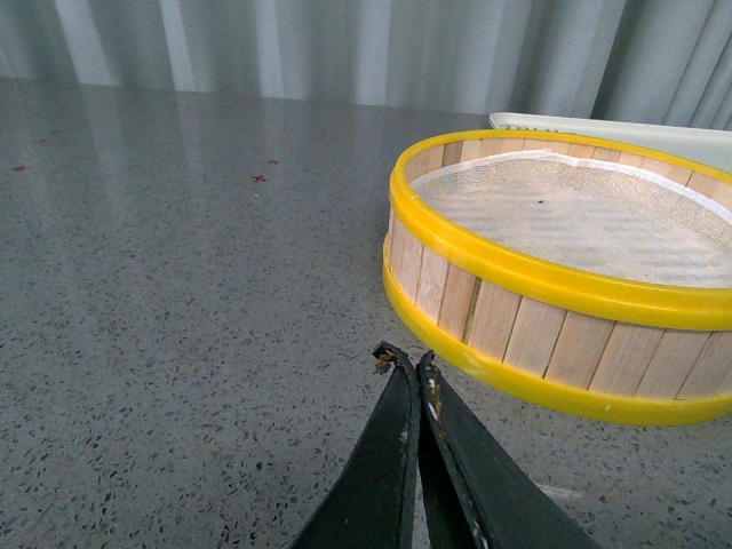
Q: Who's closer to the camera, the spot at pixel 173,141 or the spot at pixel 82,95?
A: The spot at pixel 173,141.
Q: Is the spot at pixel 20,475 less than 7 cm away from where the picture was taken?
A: No.
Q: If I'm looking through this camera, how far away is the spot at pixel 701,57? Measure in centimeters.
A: Roughly 60.5 cm.
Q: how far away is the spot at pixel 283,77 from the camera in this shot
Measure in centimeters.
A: Roughly 67.5 cm.
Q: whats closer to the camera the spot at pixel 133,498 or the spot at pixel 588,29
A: The spot at pixel 133,498.
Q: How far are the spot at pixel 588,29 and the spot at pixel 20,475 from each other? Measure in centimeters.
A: Roughly 72.0 cm.
